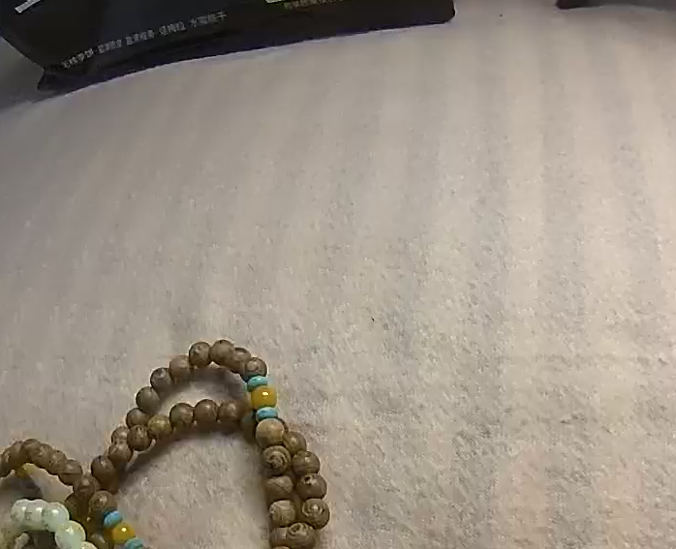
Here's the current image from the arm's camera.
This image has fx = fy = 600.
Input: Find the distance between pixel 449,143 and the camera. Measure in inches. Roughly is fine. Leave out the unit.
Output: 8
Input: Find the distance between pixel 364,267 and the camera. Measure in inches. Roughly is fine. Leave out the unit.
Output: 7
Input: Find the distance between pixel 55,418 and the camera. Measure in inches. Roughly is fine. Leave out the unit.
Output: 6
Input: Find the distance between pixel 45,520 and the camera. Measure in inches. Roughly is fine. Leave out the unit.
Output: 5
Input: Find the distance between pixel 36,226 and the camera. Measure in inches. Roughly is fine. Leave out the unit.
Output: 9
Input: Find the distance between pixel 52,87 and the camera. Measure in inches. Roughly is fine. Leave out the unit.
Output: 12
